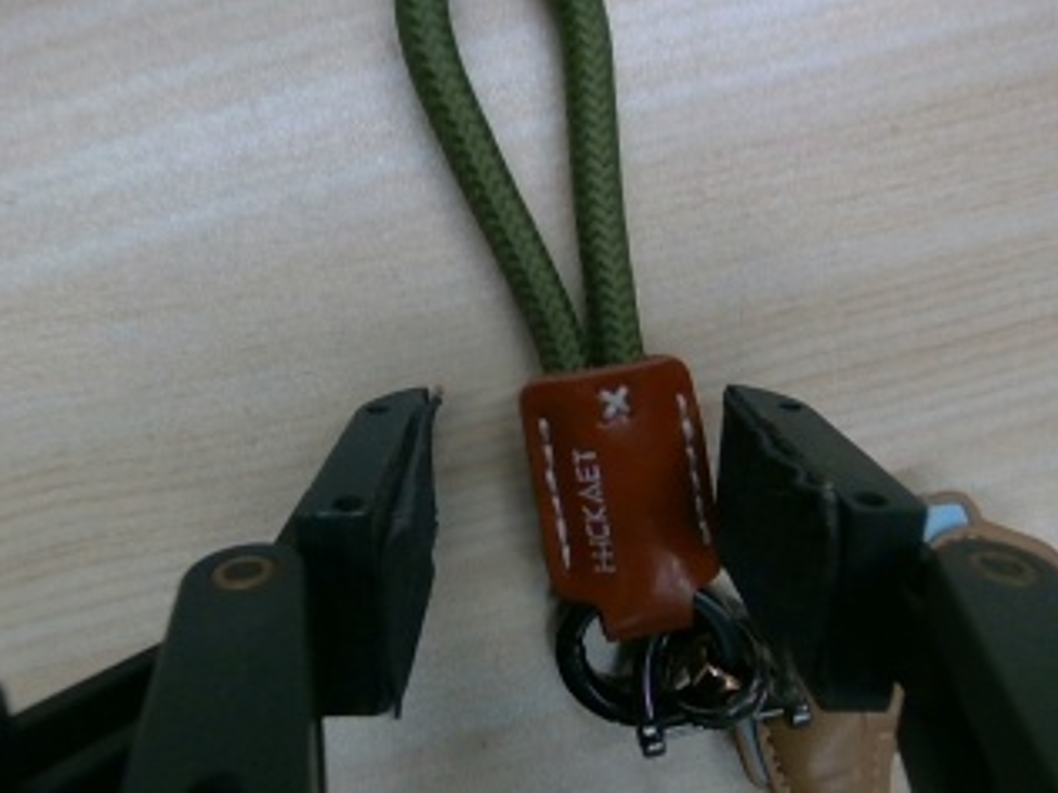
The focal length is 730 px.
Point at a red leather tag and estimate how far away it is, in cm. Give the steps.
Location: (617, 460)
Edge pixels: (603, 370), (647, 634)
Apparent size = √((647 − 603)² + (634 − 370)²) = 268 px
True size ≈ 3.8 cm
Distance from the camera = focal length × true size / apparent size = 730 × 3.8 / 268 = 10.4 cm
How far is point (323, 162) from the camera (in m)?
0.104
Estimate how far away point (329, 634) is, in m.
0.069
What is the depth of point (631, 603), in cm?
10.2
